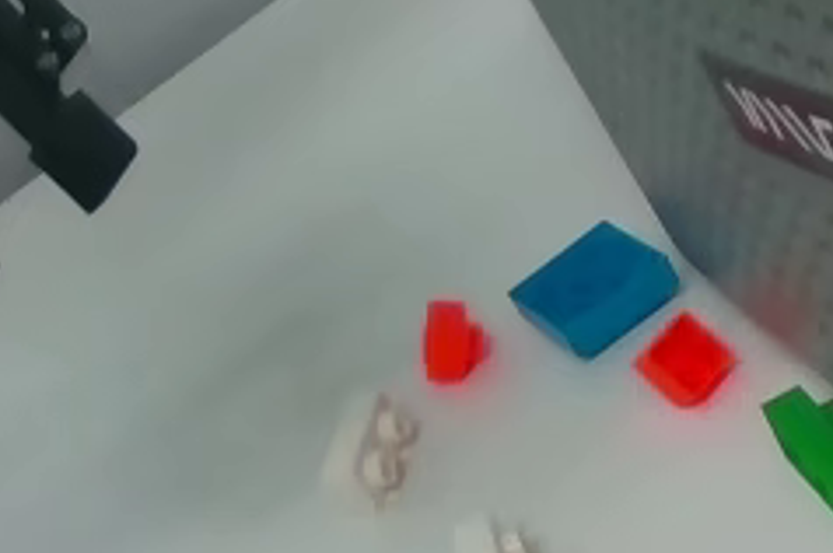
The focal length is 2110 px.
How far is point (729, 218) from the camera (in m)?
0.44
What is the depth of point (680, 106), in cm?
41.6
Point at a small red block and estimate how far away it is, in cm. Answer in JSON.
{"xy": [687, 362], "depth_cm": 49.2}
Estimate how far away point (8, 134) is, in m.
0.84
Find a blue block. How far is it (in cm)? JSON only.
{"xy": [610, 278], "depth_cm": 52.9}
